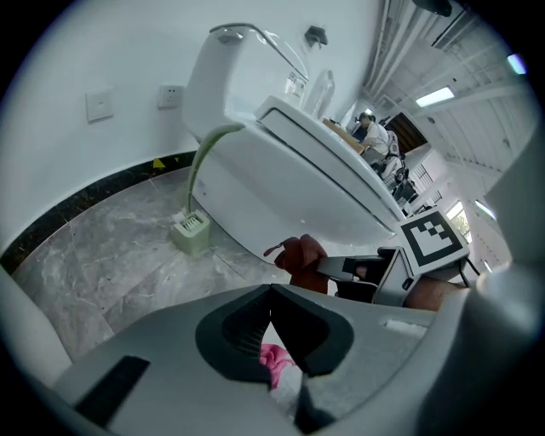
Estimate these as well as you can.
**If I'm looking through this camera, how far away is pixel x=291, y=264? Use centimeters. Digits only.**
21.0

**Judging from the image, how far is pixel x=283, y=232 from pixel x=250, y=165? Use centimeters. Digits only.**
22.1

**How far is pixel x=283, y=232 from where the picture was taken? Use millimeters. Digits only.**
395

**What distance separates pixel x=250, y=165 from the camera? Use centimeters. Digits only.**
25.8

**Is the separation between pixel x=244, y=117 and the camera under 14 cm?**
Nope

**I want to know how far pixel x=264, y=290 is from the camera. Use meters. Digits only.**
0.094

